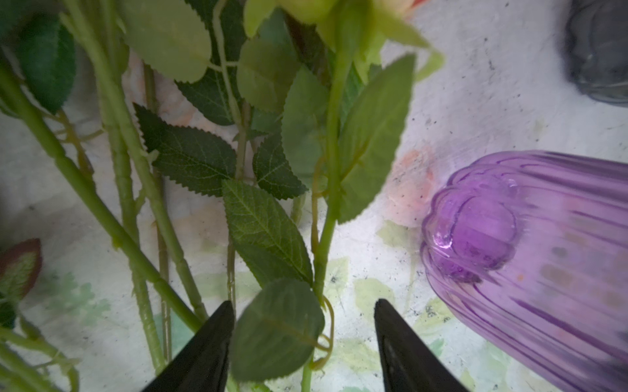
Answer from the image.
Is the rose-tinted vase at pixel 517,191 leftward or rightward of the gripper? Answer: Right.
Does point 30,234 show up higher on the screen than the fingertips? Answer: Yes.
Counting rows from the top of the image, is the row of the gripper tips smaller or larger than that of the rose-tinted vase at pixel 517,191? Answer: Larger.
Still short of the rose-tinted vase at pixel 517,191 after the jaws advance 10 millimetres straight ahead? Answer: Yes.
